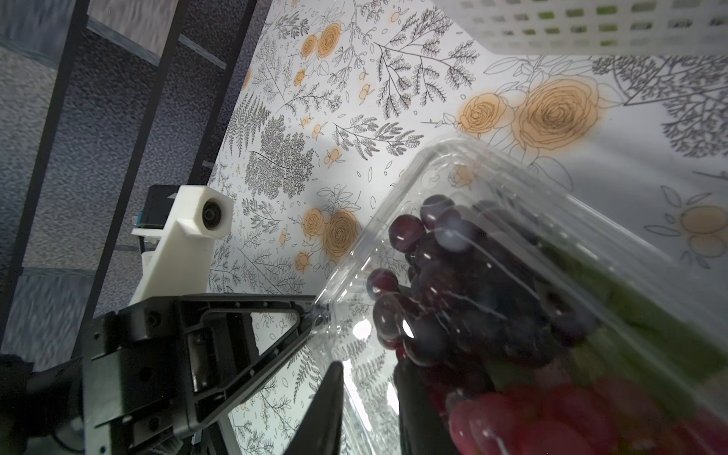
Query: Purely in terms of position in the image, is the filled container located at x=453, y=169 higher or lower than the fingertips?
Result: In the image, the filled container located at x=453, y=169 appears higher than the fingertips.
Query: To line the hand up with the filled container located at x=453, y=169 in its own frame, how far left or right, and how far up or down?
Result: It's 5.9 centimetres to the right and 4.3 centimetres up.
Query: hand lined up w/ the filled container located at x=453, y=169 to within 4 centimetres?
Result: No.
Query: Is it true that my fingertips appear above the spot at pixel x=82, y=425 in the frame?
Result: Yes.
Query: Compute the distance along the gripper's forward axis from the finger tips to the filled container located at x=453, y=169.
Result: 11.4 centimetres ahead.
